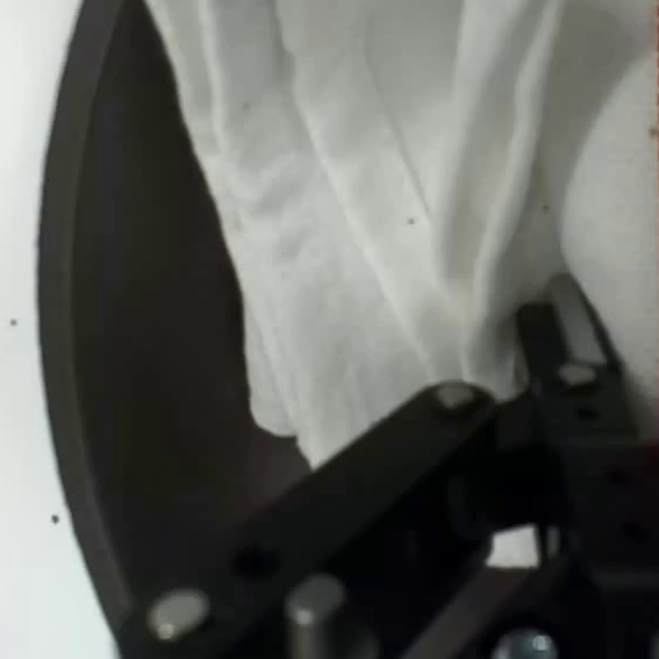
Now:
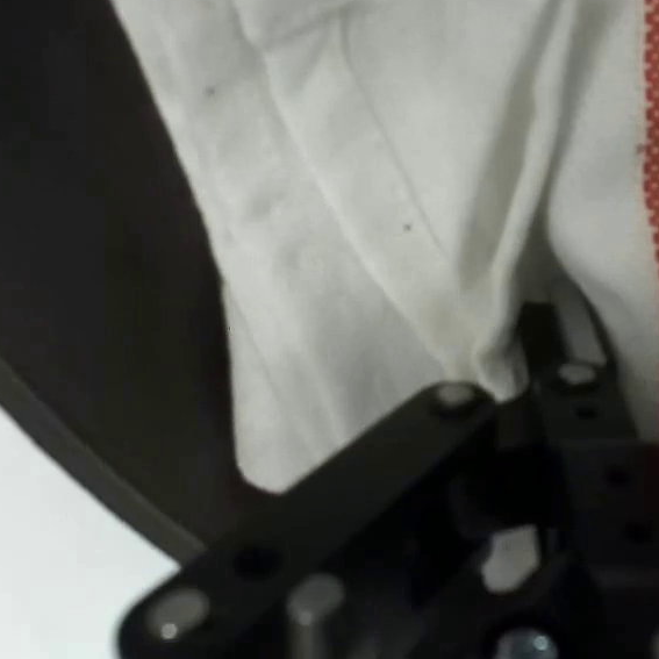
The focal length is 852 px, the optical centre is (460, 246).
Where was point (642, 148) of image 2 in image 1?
moved
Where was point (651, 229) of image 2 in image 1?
moved
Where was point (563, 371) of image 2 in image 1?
on the gripper
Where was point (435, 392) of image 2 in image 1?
on the gripper
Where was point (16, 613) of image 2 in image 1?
out of view
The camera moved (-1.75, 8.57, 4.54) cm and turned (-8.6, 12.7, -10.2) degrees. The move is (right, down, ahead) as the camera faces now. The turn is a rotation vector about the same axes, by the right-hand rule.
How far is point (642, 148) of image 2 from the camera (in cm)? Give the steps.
Match in image 1: it moved, so can't triangulate
Depth by eye ≈ 13.9 cm
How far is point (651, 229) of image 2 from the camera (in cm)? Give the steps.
Match in image 1: it moved, so can't triangulate
Depth by eye ≈ 14.0 cm
